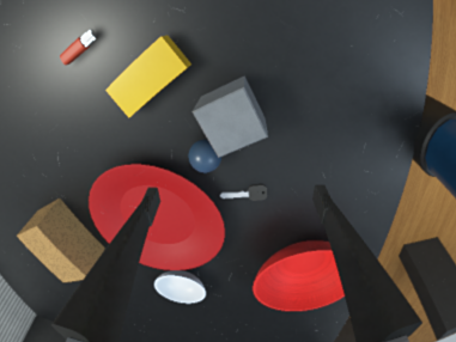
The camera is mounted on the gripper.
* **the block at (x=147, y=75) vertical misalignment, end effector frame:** 5.9 centimetres up
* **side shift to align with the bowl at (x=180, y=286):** 9.7 centimetres to the left
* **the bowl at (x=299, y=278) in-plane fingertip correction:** 10.0 centimetres to the right, 25.5 centimetres down
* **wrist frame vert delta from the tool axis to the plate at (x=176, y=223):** 13.7 centimetres down
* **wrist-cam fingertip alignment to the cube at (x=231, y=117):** 0.4 centimetres to the left, 2.7 centimetres up
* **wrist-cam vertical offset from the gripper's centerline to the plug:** 9.4 centimetres up
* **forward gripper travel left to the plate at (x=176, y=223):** 11.6 centimetres
